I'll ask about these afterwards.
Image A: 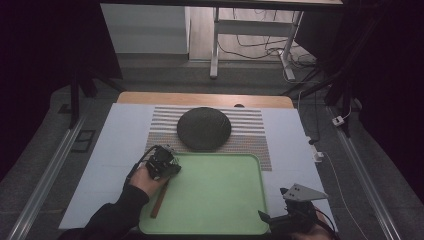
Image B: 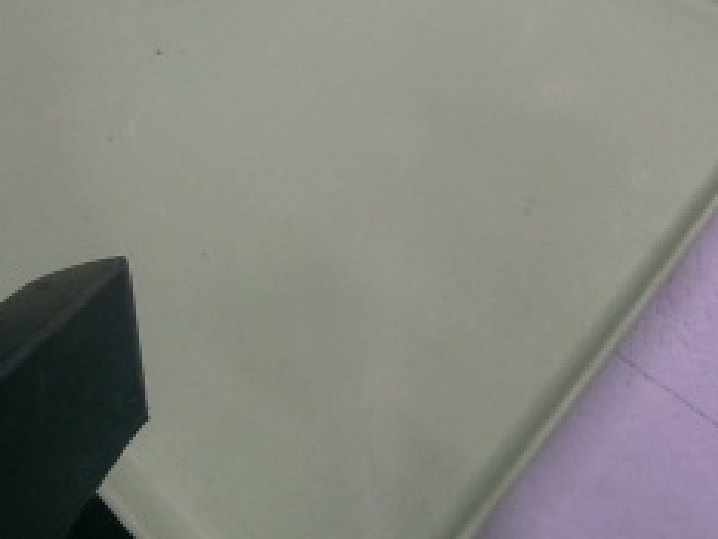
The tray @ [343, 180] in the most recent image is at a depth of 21.9 cm.
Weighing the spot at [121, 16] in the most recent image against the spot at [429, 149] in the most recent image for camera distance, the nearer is the spot at [429, 149] in the most recent image.
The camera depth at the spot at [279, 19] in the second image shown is 26.0 cm.
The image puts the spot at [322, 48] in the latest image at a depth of 25.0 cm.
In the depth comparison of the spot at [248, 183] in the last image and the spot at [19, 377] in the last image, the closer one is the spot at [19, 377] in the last image.
